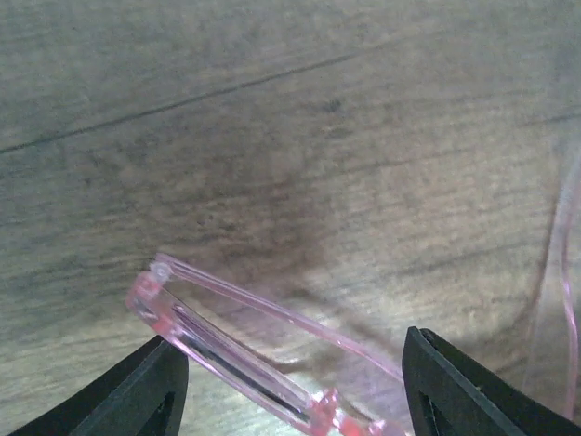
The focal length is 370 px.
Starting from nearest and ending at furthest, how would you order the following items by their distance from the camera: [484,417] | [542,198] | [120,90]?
[484,417], [120,90], [542,198]

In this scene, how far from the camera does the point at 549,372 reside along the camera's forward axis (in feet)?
0.472

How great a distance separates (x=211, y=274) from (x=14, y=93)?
8.0 cm

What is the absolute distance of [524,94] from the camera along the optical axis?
134 mm

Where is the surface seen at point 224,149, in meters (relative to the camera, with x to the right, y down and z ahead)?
(-0.021, -0.022, 0.118)

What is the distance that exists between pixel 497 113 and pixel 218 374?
5.37 inches

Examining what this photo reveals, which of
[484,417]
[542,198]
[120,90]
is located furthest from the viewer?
[542,198]

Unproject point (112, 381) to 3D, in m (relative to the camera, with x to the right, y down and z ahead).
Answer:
(-0.032, 0.030, 0.065)

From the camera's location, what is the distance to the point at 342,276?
0.418ft

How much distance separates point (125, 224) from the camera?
0.377ft

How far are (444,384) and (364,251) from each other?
0.203 feet

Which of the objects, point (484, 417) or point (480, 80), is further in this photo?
point (480, 80)

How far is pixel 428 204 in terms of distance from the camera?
131 millimetres

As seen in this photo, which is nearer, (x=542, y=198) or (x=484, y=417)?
(x=484, y=417)

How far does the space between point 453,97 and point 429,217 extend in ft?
0.144

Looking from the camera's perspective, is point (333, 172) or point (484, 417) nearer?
point (484, 417)

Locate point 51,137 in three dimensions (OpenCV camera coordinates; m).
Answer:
(-0.072, -0.024, 0.110)

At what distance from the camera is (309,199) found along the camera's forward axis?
12.4 cm

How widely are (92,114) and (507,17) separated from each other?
0.147m

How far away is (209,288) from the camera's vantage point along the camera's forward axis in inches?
4.73

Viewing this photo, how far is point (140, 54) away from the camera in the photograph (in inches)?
4.43

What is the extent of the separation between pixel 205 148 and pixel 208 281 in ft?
0.142

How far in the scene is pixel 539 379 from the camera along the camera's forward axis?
0.470ft
